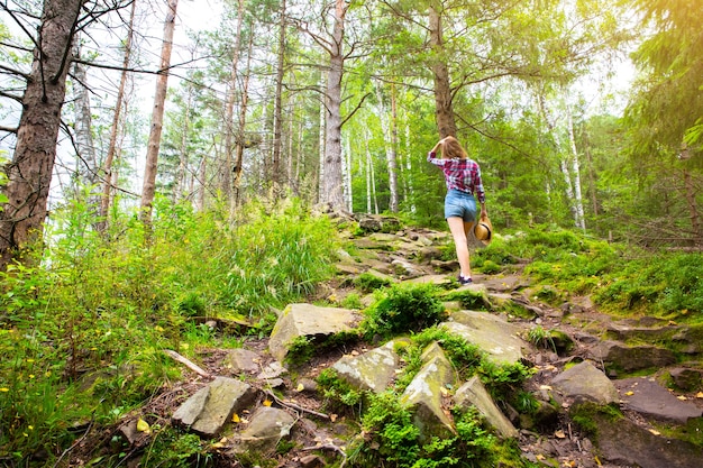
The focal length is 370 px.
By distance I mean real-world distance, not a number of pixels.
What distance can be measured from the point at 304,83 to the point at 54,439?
854 inches

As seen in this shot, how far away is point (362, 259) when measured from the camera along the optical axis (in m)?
6.61

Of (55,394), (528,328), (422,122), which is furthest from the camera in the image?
(422,122)

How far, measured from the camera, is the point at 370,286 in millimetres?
4867

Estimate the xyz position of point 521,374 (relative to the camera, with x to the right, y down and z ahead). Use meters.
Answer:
(1.16, 0.96, 2.52)

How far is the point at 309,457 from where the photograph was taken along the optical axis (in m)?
2.11

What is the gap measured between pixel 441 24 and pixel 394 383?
8.54m

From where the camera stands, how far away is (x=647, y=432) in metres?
2.16

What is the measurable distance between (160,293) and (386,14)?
8.67 metres

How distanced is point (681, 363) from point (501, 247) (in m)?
4.63

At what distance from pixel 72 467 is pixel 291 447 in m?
1.19

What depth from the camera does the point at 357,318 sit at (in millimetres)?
3781

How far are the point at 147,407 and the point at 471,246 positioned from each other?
656 centimetres

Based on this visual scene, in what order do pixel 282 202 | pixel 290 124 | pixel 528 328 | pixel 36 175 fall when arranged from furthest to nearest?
pixel 290 124 > pixel 282 202 > pixel 528 328 > pixel 36 175

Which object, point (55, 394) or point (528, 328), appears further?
point (528, 328)

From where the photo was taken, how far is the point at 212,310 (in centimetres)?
393

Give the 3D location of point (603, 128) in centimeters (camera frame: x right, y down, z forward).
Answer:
(1460, -611, 2142)

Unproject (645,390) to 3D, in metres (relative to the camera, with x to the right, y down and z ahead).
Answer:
(2.03, 1.08, 2.56)

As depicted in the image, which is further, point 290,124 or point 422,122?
point 290,124

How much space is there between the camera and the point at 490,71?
312 inches

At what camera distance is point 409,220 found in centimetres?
1199

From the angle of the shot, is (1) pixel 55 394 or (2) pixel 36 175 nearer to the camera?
(1) pixel 55 394

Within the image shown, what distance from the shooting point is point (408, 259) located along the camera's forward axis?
739 centimetres
